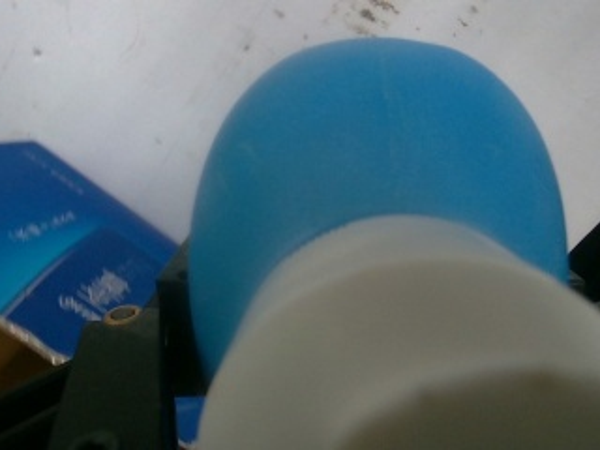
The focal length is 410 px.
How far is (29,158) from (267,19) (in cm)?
18.9

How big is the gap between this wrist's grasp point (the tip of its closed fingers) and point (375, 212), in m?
0.032

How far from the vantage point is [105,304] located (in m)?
0.213

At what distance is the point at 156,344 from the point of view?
0.082 m

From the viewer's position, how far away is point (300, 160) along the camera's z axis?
0.091 meters

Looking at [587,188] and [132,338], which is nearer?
[132,338]

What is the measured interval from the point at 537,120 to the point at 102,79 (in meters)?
0.316

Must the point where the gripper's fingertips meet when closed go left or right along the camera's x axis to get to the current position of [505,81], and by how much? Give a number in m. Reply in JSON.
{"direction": "right", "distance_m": 0.134}

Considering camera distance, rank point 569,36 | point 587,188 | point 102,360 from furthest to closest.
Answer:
point 587,188
point 569,36
point 102,360

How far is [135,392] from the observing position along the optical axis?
7.0 cm

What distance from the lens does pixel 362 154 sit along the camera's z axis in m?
0.088

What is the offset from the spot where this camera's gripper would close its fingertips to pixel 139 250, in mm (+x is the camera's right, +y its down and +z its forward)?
(-120, 10, 165)

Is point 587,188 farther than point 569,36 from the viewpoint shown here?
Yes

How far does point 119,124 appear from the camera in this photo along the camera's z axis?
0.301 metres

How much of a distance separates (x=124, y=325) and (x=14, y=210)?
18.6cm

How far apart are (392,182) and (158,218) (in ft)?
0.879

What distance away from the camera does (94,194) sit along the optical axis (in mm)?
299

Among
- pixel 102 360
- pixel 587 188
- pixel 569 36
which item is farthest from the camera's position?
pixel 587 188

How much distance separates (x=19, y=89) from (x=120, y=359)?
303 mm

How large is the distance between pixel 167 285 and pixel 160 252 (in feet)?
0.681

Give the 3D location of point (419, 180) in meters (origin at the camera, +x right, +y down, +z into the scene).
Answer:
(0.025, -0.009, 0.085)

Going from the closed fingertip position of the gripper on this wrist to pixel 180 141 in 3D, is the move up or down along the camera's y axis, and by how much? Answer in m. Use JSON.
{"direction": "up", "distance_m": 0.069}

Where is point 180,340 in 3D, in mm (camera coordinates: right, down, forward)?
(-28, 28, 98)

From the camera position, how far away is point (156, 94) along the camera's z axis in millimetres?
294

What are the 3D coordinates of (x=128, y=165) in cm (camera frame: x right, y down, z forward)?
(-12.9, -4.5, 30.9)

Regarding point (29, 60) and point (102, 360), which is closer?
point (102, 360)

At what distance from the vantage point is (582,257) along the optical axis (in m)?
0.324
